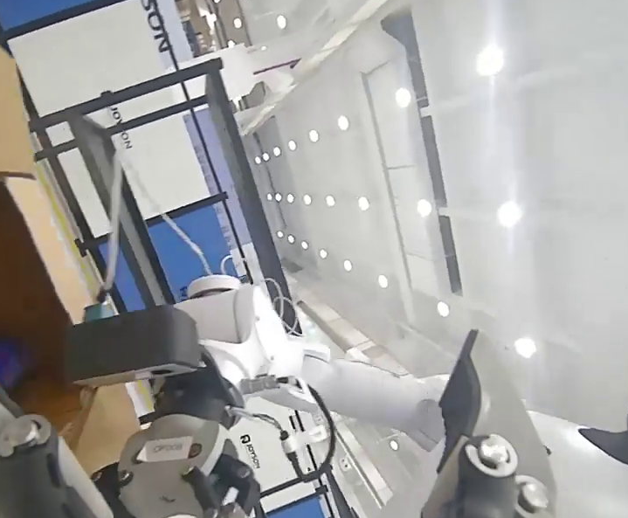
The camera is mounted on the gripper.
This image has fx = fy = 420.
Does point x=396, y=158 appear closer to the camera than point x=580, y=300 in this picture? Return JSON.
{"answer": false}
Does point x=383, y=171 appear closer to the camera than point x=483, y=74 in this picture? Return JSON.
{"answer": false}
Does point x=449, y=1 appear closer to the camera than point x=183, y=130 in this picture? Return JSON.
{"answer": false}
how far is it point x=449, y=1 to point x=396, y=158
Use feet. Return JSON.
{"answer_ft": 6.2}
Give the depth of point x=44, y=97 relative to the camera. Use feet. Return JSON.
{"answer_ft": 8.6}
